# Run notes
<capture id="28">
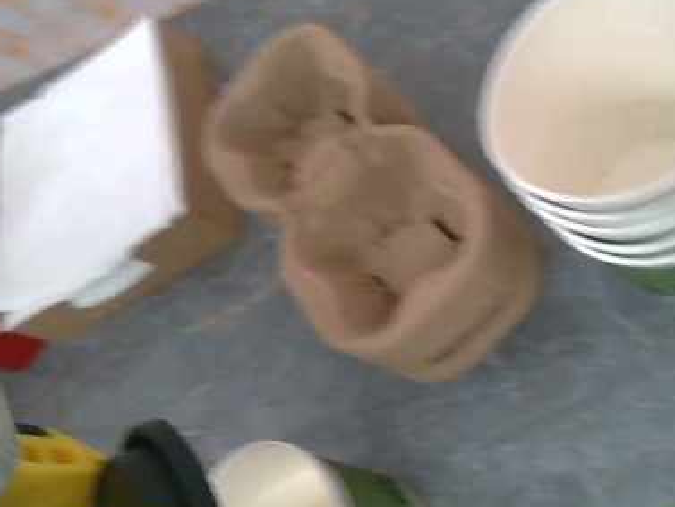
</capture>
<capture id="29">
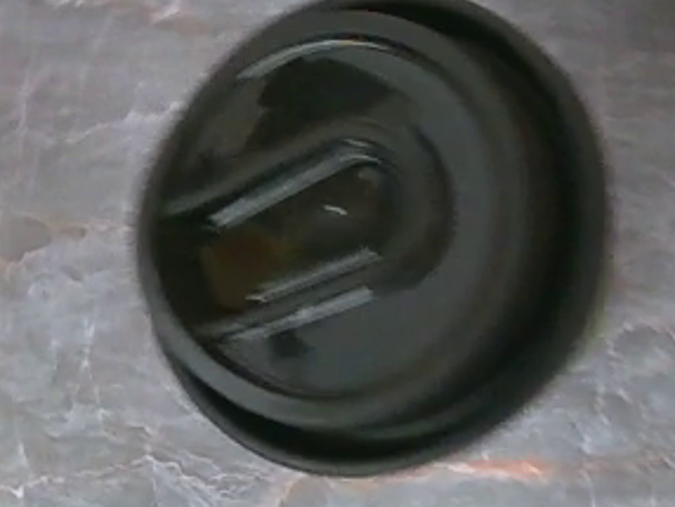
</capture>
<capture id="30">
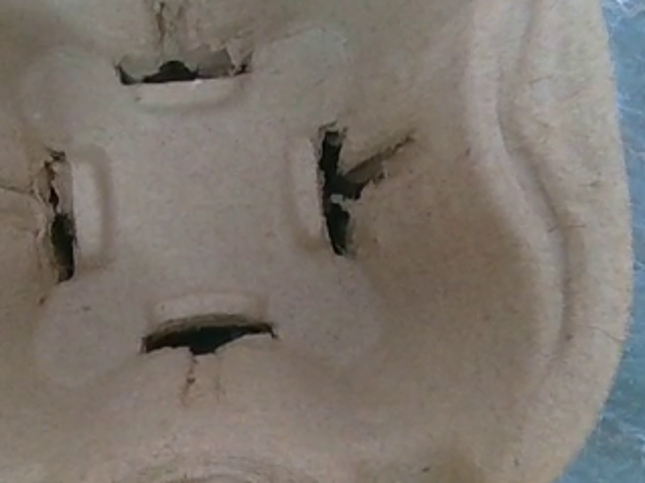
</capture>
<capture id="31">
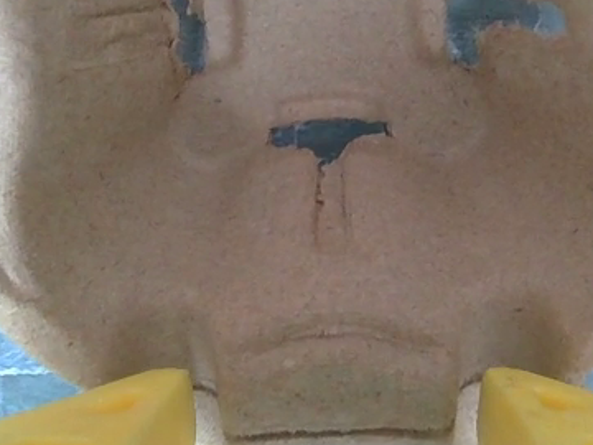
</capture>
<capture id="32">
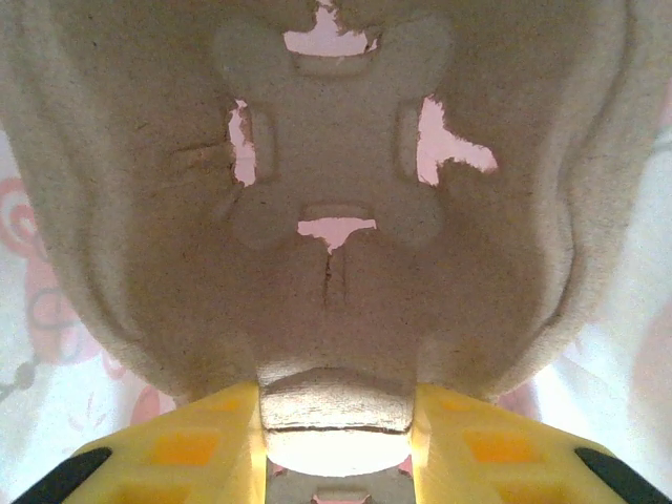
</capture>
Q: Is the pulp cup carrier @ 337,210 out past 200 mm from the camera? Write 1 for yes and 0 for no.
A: 0
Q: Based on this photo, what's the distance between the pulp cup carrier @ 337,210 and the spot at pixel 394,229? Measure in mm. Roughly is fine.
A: about 17 mm
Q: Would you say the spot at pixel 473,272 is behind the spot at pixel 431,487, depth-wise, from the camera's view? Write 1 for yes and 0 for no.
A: 1
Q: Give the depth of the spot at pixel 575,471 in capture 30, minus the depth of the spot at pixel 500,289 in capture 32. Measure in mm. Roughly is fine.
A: 102 mm
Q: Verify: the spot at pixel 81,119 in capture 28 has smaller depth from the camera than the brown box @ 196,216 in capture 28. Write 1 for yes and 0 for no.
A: 0
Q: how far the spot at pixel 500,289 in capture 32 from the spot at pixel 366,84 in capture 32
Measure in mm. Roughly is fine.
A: about 62 mm
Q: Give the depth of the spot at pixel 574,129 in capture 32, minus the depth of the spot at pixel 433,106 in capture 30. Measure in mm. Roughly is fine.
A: -25 mm
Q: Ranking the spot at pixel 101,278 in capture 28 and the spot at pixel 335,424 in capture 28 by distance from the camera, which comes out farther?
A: the spot at pixel 101,278 in capture 28
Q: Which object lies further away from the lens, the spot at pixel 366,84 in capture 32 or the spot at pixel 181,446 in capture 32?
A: the spot at pixel 366,84 in capture 32
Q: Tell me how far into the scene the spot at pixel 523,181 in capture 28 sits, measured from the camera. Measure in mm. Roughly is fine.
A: about 232 mm
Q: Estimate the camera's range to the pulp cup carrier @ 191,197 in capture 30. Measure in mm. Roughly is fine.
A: about 129 mm
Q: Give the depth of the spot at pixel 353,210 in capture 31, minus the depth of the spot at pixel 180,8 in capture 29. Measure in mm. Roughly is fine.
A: -218 mm
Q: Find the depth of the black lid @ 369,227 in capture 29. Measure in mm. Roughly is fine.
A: about 155 mm
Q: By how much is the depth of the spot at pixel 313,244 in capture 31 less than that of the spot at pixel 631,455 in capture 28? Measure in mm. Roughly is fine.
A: 238 mm
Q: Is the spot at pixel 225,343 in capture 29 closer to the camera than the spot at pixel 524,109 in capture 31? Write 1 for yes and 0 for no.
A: 0
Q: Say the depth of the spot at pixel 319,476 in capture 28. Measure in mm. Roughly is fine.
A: about 318 mm
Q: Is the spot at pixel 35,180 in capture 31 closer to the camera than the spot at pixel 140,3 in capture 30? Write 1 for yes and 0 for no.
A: 1
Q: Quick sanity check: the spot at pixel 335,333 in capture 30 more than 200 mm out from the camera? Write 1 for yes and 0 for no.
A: 0
